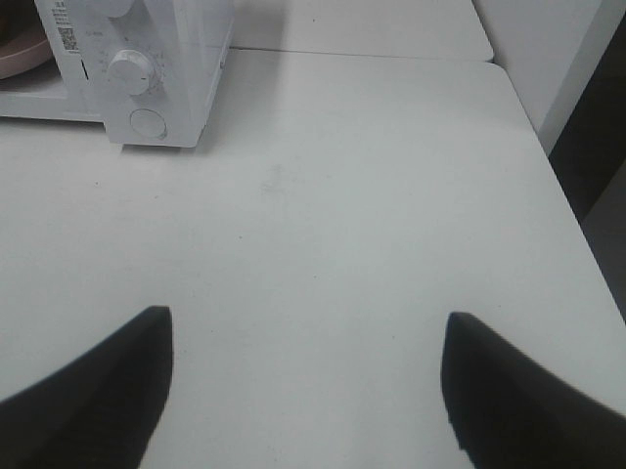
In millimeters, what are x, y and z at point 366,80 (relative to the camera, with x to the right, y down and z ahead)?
(71, -181, 653)

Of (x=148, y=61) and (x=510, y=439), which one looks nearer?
(x=510, y=439)

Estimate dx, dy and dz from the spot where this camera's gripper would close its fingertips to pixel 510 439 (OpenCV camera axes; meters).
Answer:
(0.037, 0.011, -0.027)

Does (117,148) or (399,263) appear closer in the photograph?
(399,263)

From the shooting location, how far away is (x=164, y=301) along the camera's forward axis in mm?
410

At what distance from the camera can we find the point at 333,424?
34.6cm

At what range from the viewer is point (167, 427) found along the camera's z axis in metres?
0.342

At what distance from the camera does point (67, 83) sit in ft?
1.550

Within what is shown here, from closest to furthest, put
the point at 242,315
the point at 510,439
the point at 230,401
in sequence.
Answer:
1. the point at 510,439
2. the point at 230,401
3. the point at 242,315

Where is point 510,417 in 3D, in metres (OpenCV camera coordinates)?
(0.037, 0.038, 0.094)

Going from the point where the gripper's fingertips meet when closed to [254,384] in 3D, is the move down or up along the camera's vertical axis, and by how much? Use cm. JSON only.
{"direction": "down", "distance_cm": 9.4}

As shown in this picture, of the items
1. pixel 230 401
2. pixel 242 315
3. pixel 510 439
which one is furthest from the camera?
pixel 242 315

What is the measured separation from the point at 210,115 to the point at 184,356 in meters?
0.310

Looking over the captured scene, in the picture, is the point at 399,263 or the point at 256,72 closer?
the point at 399,263

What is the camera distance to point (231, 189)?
50.4cm

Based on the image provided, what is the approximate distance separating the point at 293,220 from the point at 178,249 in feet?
0.367

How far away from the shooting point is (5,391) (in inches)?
13.95

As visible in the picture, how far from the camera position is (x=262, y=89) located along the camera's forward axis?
62.9cm

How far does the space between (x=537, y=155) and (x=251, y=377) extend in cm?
40.8

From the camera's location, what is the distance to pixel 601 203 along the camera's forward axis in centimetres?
118.1

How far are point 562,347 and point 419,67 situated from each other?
1.392 ft

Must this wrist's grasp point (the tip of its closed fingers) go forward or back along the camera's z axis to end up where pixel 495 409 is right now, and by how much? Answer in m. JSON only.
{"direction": "back", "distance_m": 0.022}

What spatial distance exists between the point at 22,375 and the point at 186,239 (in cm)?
16.4

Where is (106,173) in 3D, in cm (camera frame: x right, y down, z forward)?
(-21.6, -4.5, 51.3)

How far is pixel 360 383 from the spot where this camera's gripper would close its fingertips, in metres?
0.267

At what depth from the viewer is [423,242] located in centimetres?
46.5

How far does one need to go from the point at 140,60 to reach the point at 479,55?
487 millimetres
